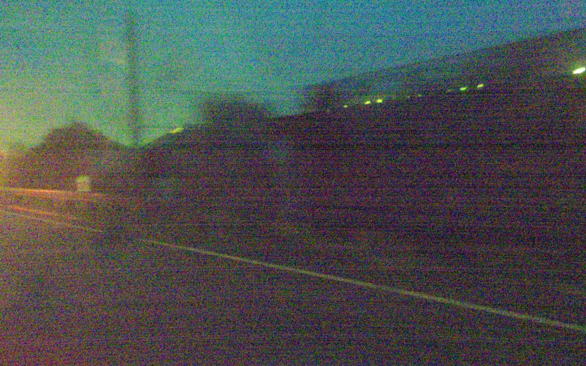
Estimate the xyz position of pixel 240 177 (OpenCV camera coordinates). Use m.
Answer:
(-1.14, -0.12, 9.42)

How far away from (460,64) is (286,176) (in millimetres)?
3760

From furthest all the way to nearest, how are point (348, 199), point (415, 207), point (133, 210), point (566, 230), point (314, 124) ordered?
point (133, 210) > point (314, 124) > point (348, 199) > point (415, 207) > point (566, 230)

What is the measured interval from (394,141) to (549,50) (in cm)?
246

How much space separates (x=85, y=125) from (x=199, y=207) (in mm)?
11216

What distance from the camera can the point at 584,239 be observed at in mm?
4674

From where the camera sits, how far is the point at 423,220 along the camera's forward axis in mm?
6023

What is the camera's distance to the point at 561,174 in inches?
205

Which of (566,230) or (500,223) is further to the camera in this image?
(500,223)

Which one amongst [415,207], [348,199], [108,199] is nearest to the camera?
[415,207]

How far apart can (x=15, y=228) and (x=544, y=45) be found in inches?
507

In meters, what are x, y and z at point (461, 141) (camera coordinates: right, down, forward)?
(2.44, -0.58, 6.03)

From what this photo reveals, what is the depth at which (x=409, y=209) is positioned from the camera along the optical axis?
22.1 ft

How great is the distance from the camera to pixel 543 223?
5008mm

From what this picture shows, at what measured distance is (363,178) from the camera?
723 cm

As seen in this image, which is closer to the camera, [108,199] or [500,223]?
[500,223]

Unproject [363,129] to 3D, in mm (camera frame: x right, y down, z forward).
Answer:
(1200, -894, 7173)

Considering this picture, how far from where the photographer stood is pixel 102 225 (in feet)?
42.3

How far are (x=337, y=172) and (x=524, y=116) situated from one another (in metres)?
3.13

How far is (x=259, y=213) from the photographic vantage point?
849 centimetres

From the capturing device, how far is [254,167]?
9.20 meters

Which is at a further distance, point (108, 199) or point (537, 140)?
point (108, 199)

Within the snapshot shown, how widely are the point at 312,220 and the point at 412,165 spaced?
1.95 metres
